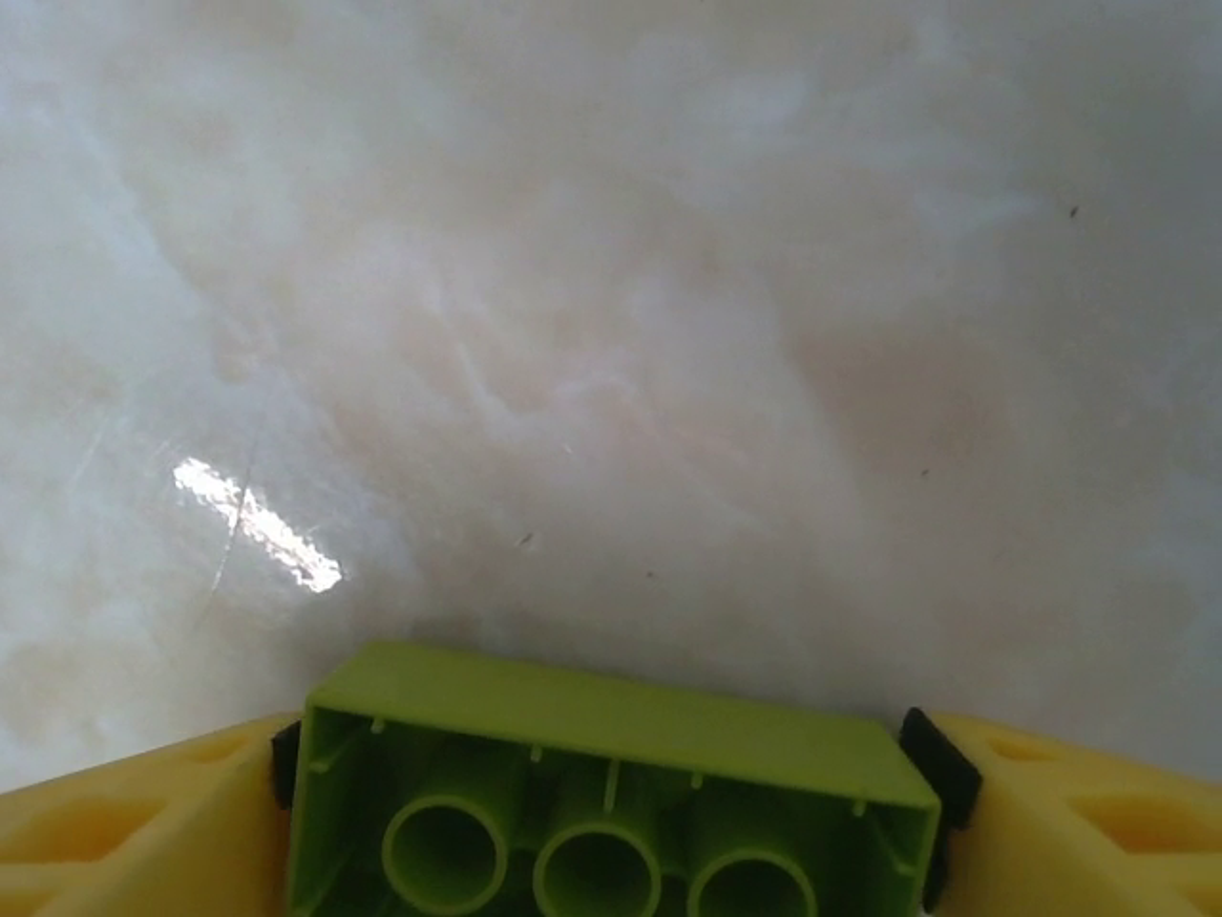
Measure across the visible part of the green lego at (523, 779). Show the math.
Physical span ~ 6.5 cm
Opposite edges: (298, 779), (923, 779)
Span in the image = 923 - 298 = 625 px
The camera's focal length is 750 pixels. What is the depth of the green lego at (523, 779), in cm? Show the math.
Depth = focal length * physical span / span in the image = 750 * 6.5 / 625 = 7.8 cm
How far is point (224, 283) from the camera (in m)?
0.095
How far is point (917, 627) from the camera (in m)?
0.094
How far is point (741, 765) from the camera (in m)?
0.076
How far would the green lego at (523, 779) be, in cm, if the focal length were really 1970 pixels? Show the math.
Depth = focal length * physical span / span in the image = 1970 * 6.5 / 625 = 20.5 cm
